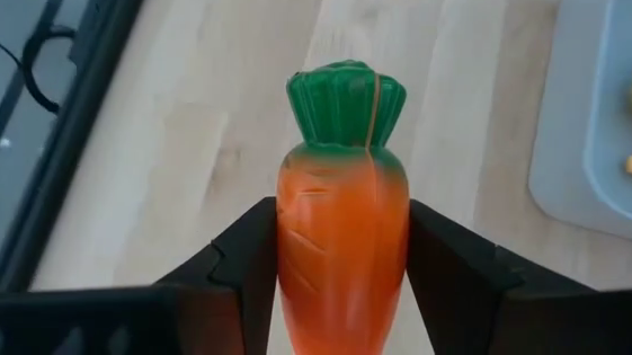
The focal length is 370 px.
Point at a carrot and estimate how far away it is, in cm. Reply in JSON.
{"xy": [344, 220], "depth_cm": 8.4}
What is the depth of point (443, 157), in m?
0.252
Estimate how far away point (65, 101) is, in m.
0.289
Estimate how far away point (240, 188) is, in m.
0.268
